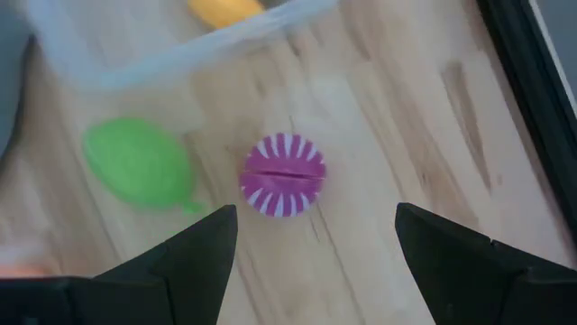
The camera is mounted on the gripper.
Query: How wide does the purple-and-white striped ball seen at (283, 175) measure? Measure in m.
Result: 0.050
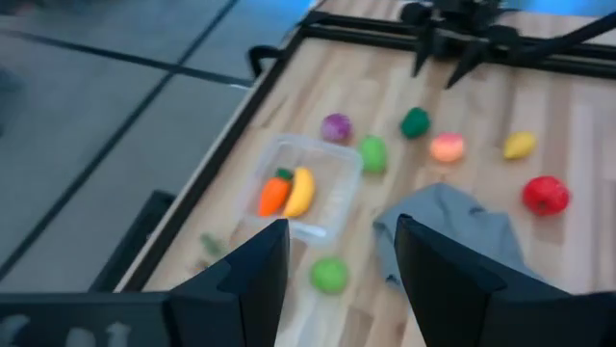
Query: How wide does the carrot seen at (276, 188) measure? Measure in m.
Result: 0.039
